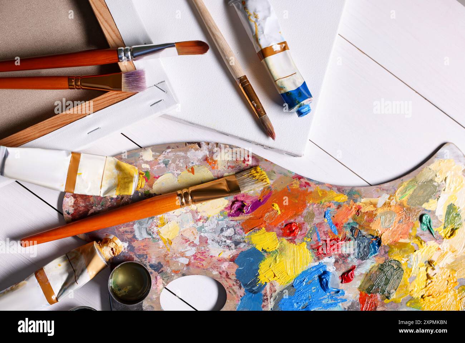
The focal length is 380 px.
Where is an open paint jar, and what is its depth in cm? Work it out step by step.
Pixel: (130, 282)
Edges: (116, 301), (143, 265)
Size in pixels = sqrt((143 - 116)^2 + (301 - 265)^2) = 45 px
Actual size ≈ 4.1 cm
Distance = focal length * actual size / size in pixels = 380 * 4.1 / 45 = 34.6 cm
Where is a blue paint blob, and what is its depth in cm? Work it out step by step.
Pixel: (313, 291)
Edges: (278, 304), (342, 289)
Size in pixels = sqrt((342 - 278)^2 + (304 - 289)^2) = 66 px
Actual size ≈ 6.1 cm
Distance = focal length * actual size / size in pixels = 380 * 6.1 / 66 = 35.1 cm
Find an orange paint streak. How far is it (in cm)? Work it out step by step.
Pixel: (286, 206)
Edges: (243, 228), (307, 193)
Size in pixels = sqrt((307 - 243)^2 + (228 - 193)^2) = 73 px
Actual size ≈ 6.8 cm
Distance = focal length * actual size / size in pixels = 380 * 6.8 / 73 = 35.4 cm
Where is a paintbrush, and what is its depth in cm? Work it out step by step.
Pixel: (158, 206)
Edges: (21, 243), (266, 176)
Size in pixels = sqrt((266 - 21)^2 + (243 - 176)^2) = 254 px
Actual size ≈ 23.0 cm
Distance = focal length * actual size / size in pixels = 380 * 23.0 / 254 = 34.4 cm
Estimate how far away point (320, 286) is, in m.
0.352
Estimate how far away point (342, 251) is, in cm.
35.4
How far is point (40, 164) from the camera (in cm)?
32.5
